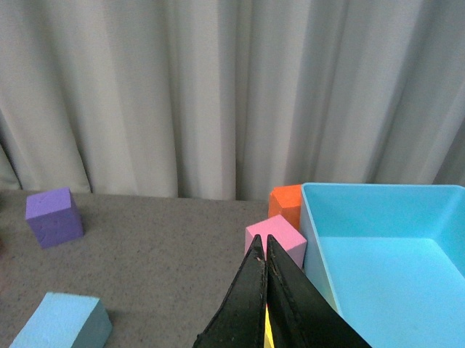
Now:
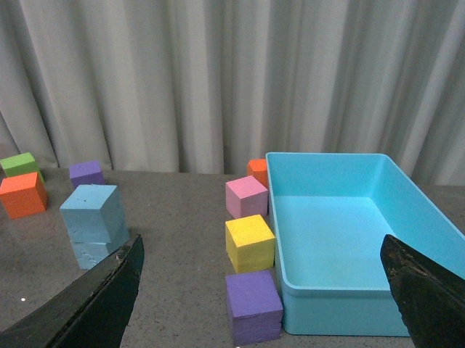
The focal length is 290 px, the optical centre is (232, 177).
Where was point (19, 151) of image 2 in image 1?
out of view
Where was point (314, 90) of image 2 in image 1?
[362, 94]
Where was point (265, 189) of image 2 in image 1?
[303, 239]
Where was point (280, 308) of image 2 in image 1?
out of view
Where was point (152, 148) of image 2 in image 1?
[142, 168]
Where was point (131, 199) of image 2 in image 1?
[114, 242]
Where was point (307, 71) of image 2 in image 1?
[354, 67]
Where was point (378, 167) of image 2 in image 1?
[450, 202]
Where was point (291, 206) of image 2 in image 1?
[333, 255]
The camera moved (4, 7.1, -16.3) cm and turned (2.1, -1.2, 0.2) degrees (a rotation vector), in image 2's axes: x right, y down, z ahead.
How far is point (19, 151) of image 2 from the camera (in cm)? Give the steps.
Match in image 1: out of view, so can't triangulate
Depth by eye ≈ 70.1 cm
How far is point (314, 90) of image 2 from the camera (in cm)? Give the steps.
Match in image 1: (362, 94)
Lens distortion: small
With the camera's turn undone = (362, 94) rotated by (-2.1, 1.2, -0.2) degrees = (368, 104)
Shift in x = 368 − 314 = 54 px
Pixels from centre = 368 − 232 = 136 px
Depth = (focal length × move right − pixels from centre × move ahead) / shift = (290 × 4 − 136 × (-16.3)) / 54 = (1160 − (-2216.8)) / 54 = 3376.8 / 54 = 62.5 cm
